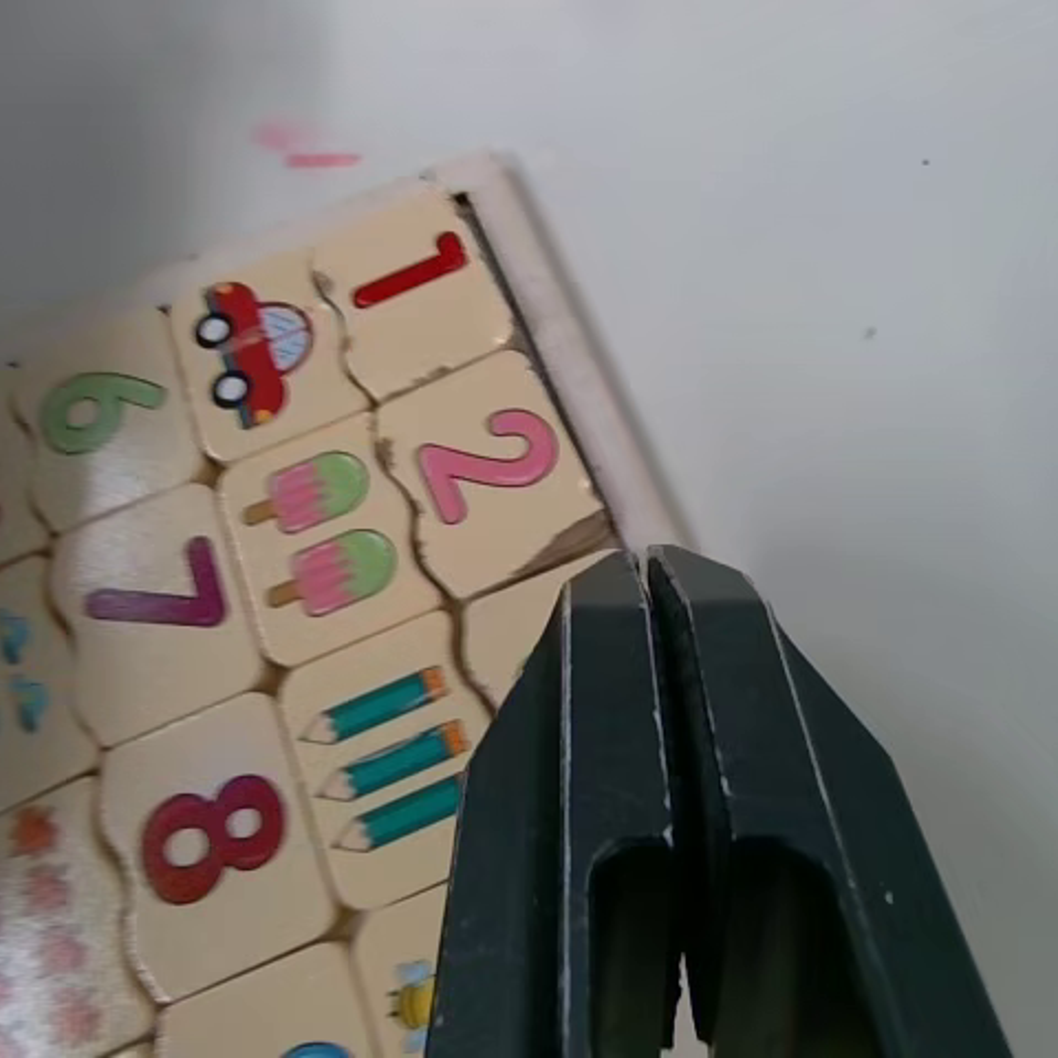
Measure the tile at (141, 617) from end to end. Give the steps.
True size ≈ 2.6 cm
Opposite edges: (76, 637), (238, 588)
Size in pixels = √((238 − 76)² + (637 − 588)²) = 169 px
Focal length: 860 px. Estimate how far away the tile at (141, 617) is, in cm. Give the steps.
Depth = focal length × true size ÷ size in pixels = 860 × 2.6 ÷ 169 = 13.2 cm
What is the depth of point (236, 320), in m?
0.147
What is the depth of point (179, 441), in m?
0.140
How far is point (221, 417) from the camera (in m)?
0.140
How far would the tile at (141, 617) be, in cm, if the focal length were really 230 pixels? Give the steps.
Depth = focal length × true size ÷ size in pixels = 230 × 2.6 ÷ 169 = 3.5 cm
